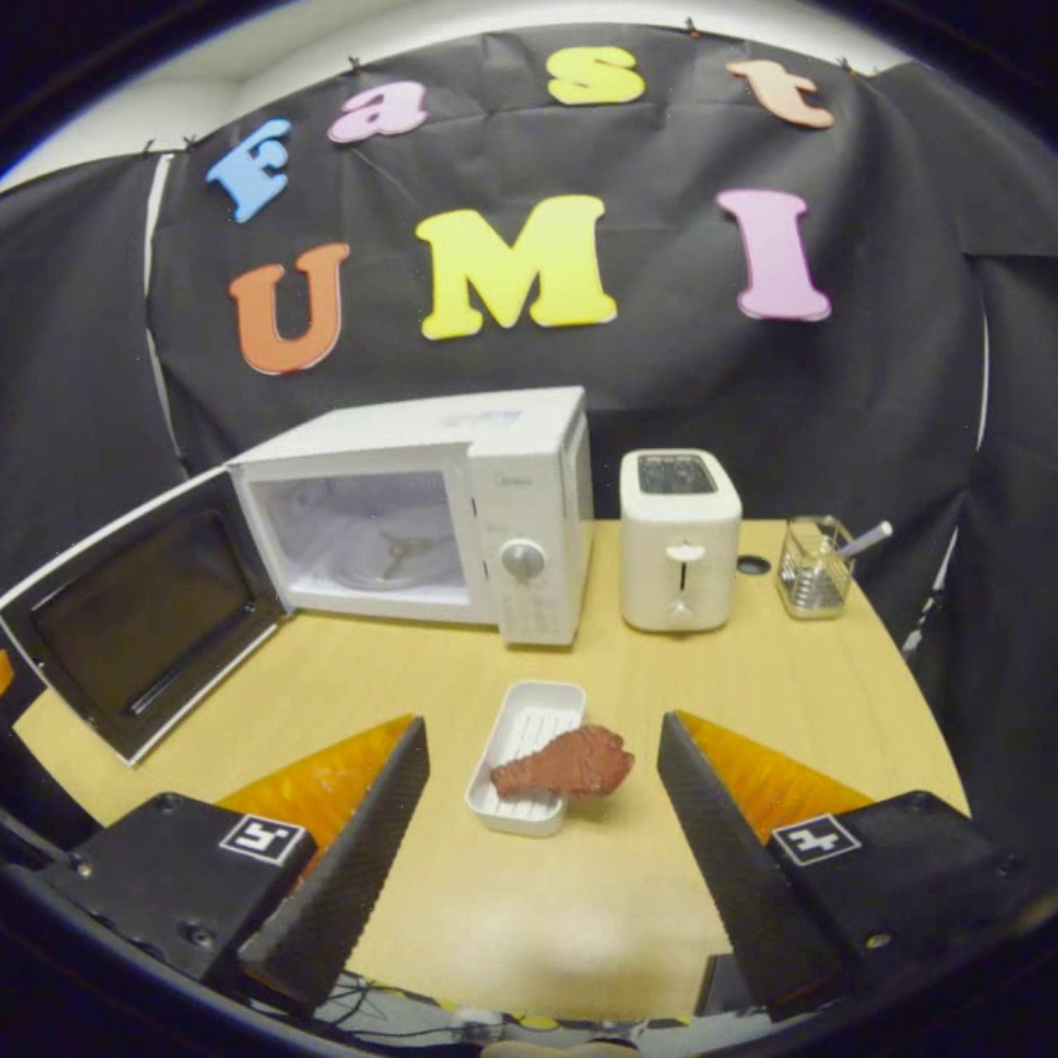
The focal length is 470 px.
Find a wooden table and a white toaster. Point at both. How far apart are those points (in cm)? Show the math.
Wooden table: at (525, 882), depth: about 25.6 cm
White toaster: at (679, 537), depth: about 44.7 cm
Offset in the image plane: about 32.4 cm
Depth offset = 44.7 - 25.6 = 19.1 cm
Straight-line distance = sqrt(offset in the image plane^2 + depth offset^2) = sqrt(32.4^2 + 19.1^2) = 37.6 cm
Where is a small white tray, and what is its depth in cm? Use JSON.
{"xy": [523, 741], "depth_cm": 37.9}
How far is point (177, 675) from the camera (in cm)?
41.5
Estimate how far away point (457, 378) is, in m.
0.840
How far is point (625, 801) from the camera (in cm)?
31.8
